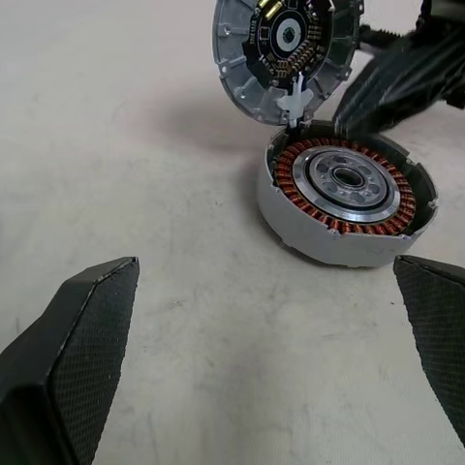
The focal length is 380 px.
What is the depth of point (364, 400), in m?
0.156
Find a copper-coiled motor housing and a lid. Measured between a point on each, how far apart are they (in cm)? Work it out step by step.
Copper-coiled motor housing: at (341, 222), depth ≈ 18.7 cm
Lid: at (283, 52), depth ≈ 20.3 cm
Difference across the image ≈ 9.5 cm
Depth difference = 20.3 − 18.7 = 1.6 cm
Distance = √(difference across the image² + depth difference²) = √(9.5² + 1.6²) = 9.6 cm
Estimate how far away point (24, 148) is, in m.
0.220
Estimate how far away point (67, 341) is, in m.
0.063
